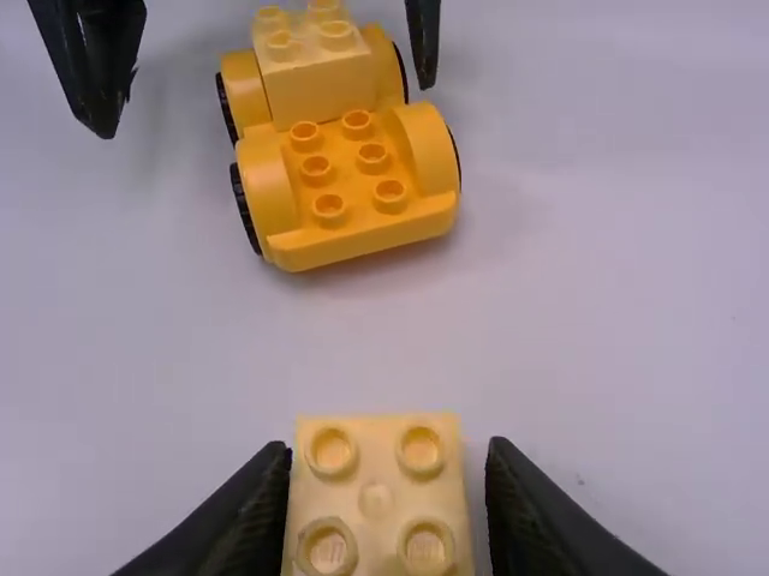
tool tip to the paler yellow block near x=377, y=503: 1 cm
